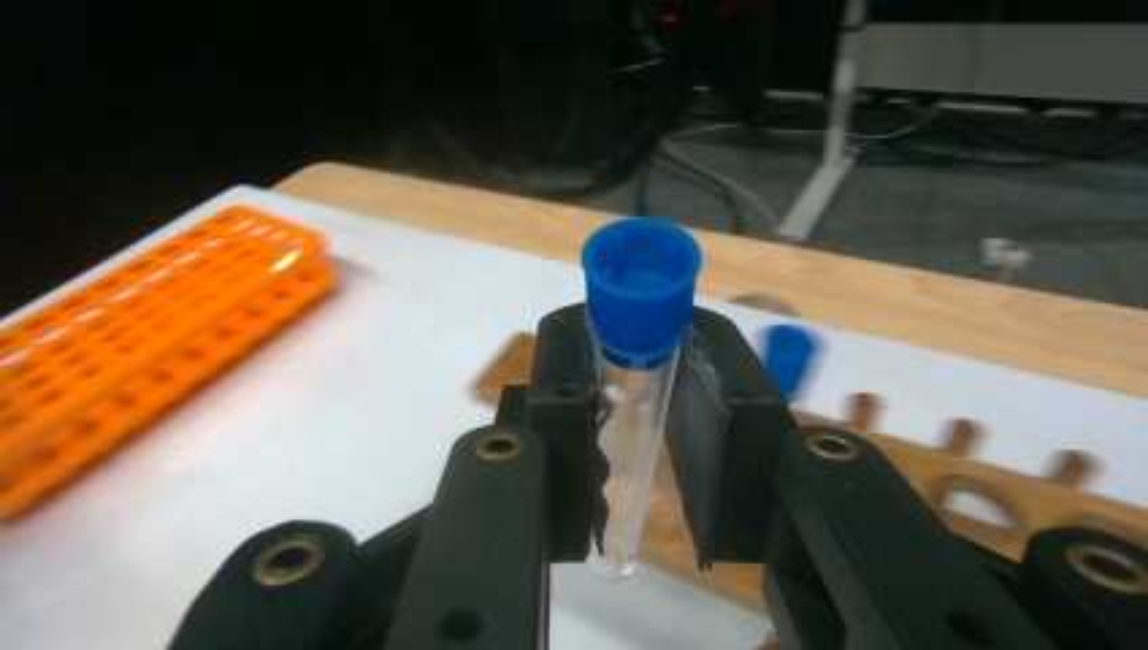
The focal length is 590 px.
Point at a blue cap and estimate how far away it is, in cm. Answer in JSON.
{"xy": [640, 253], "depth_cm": 7.5}
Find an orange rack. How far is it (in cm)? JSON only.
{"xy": [112, 353], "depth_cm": 34.3}
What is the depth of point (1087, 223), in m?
1.343
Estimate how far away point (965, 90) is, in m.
1.375
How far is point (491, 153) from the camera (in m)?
1.680
